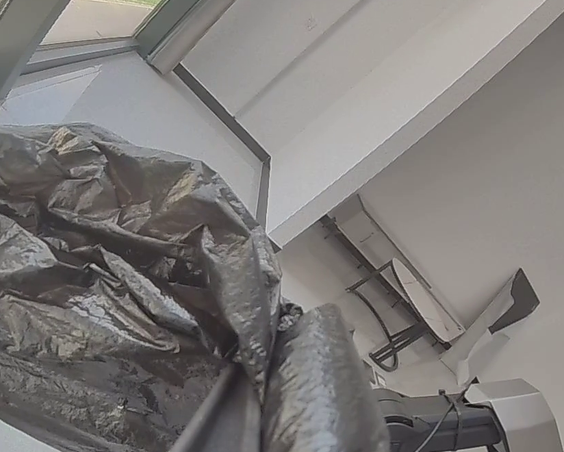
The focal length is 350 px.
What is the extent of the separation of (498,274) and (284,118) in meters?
2.733

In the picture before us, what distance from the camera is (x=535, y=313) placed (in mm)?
3694

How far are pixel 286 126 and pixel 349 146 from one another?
105.0 cm

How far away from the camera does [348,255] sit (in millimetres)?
3171

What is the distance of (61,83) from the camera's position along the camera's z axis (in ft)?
4.206

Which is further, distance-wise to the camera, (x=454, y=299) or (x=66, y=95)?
(x=454, y=299)

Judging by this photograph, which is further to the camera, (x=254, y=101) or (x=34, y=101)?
(x=254, y=101)

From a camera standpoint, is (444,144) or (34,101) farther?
(444,144)

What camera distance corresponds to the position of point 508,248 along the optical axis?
327.4 cm

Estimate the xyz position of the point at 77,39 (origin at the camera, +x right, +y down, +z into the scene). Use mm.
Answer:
(-1021, -899, 1427)

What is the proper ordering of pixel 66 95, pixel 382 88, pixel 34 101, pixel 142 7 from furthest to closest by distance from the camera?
pixel 382 88
pixel 142 7
pixel 66 95
pixel 34 101

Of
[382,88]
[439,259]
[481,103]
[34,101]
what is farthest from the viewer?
[439,259]

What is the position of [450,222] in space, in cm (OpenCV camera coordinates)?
(153.5, 0.4, 308.7)

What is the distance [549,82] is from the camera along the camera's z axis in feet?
8.043

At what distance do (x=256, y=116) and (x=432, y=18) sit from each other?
1631 millimetres

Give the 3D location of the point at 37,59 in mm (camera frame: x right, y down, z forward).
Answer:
(-983, -640, 1124)

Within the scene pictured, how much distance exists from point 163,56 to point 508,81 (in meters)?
2.726

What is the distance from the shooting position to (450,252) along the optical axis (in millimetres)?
3247

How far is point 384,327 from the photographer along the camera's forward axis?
9.209 feet

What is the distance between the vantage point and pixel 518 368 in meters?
3.585

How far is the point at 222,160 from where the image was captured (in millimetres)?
2283

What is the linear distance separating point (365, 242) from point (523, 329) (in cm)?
248.0

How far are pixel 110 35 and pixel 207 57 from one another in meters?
0.858
